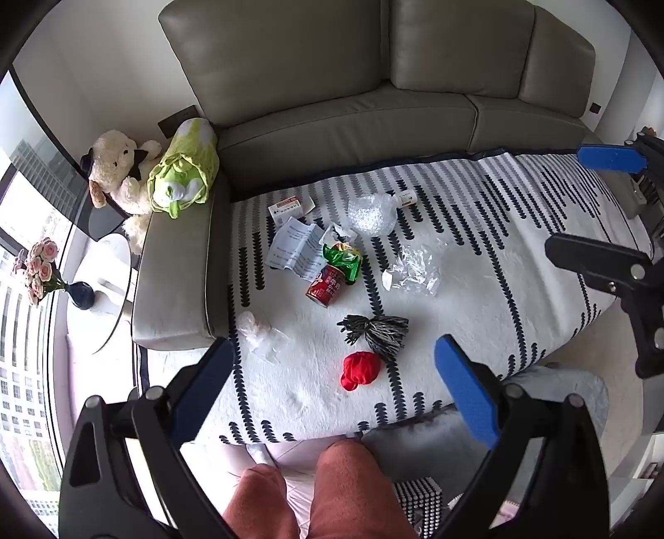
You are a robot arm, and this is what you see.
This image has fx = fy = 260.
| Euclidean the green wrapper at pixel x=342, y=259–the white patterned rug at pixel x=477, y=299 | 37.9 cm. |
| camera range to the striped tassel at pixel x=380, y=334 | 56.4 cm. |
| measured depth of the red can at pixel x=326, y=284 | 59.6 cm. |
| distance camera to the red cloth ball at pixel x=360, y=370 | 50.9 cm. |
